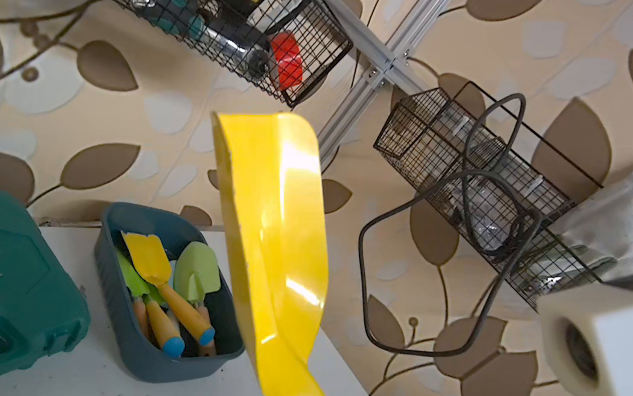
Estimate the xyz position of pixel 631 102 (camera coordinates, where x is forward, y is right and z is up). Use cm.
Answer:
(65.2, 42.0, 11.5)

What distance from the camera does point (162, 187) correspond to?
649 millimetres

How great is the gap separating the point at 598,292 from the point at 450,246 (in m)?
0.613

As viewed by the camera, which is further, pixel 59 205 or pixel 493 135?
pixel 493 135

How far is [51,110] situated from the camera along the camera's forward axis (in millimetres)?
453

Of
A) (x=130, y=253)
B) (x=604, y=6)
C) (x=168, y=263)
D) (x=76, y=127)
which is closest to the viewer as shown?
(x=76, y=127)

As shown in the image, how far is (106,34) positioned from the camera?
0.451m

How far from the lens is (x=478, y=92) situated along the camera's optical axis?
74.5 centimetres

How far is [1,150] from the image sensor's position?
1.418 ft

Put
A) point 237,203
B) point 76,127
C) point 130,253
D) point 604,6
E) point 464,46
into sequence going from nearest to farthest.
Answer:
1. point 237,203
2. point 76,127
3. point 130,253
4. point 604,6
5. point 464,46

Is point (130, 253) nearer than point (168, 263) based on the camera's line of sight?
Yes

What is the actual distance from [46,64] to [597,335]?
0.511 m

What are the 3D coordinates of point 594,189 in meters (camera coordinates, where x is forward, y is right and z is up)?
(0.656, 0.386, 0.004)

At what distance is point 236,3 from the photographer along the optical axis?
0.355m

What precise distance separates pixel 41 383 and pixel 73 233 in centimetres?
22.2

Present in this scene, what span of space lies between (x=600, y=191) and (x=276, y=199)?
24.18 inches

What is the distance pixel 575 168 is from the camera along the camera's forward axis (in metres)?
0.670

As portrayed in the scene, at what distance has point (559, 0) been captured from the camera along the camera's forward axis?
70.9 centimetres

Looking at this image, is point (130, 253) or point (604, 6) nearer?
point (130, 253)

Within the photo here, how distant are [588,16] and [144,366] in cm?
75.8

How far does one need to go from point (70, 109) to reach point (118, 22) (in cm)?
11.3

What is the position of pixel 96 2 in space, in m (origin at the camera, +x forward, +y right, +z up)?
(0.427, -0.239, 0.196)

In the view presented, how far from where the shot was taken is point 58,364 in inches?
14.49
